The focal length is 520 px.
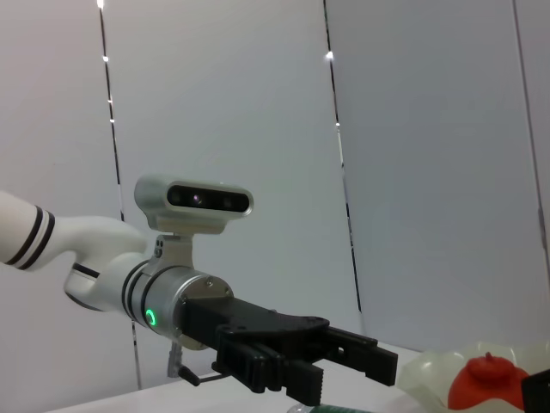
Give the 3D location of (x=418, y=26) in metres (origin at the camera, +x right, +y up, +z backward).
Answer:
(0.202, 0.267, -0.773)

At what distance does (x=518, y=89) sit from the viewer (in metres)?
0.631

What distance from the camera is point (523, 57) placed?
62.1 centimetres

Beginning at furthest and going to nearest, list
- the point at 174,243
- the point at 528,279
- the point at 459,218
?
the point at 459,218, the point at 528,279, the point at 174,243

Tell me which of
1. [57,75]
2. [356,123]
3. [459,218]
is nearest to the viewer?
[459,218]

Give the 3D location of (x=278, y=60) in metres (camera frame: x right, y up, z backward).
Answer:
(-0.004, 0.267, -0.947)

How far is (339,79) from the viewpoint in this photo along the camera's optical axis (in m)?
0.968

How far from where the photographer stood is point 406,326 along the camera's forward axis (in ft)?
2.819

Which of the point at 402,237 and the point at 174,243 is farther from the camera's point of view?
the point at 402,237

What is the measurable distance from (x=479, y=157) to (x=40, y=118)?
2.117 ft

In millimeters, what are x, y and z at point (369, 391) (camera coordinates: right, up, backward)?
(114, -238, -678)

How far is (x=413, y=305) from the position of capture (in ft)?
2.751

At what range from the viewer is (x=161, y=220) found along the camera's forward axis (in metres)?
0.427

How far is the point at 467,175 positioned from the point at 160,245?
1.489 ft

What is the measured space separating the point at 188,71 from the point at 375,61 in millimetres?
316

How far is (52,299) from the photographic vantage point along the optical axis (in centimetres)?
80.2

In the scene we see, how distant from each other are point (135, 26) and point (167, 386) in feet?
1.907

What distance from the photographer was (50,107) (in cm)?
81.2

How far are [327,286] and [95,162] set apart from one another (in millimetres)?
456

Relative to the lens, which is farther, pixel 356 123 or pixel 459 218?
pixel 356 123

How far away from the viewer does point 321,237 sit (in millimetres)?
958

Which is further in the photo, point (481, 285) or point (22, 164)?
point (22, 164)

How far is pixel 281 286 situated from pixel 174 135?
323 millimetres
